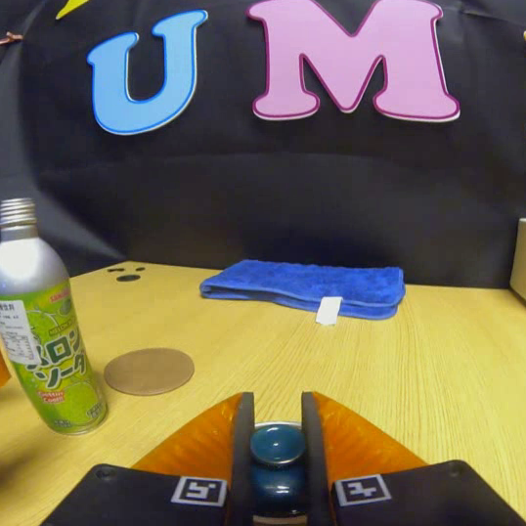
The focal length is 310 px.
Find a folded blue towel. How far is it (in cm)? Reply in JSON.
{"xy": [305, 287], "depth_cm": 58.9}
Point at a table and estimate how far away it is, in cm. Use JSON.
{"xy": [479, 390], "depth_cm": 24.6}
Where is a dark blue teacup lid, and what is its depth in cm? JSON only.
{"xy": [277, 468], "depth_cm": 8.6}
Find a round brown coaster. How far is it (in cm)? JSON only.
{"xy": [149, 371], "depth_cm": 29.7}
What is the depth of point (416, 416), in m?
0.23
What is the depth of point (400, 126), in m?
0.51
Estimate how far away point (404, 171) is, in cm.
54.7
